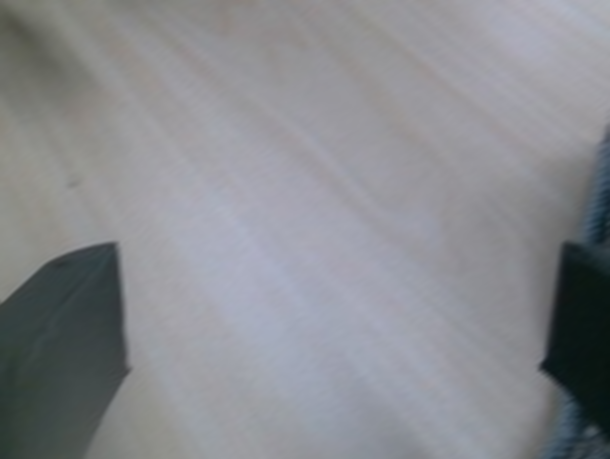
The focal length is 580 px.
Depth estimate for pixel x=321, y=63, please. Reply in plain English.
Somewhere near 239 millimetres.
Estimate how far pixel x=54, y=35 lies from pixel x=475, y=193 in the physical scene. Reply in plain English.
That's roughly 193 millimetres.
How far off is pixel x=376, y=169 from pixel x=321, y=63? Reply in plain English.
Approximately 60 millimetres.
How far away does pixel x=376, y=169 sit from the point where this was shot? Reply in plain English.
It's about 207 millimetres away.
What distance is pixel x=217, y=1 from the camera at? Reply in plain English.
265 millimetres, roughly.
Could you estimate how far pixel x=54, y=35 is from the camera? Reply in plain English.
It's 254 millimetres away.
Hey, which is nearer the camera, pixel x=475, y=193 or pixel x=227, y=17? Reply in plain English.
Looks like pixel x=475, y=193.
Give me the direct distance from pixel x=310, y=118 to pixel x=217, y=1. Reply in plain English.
The distance is about 86 millimetres.
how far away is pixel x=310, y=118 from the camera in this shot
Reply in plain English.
Depth: 222 millimetres.
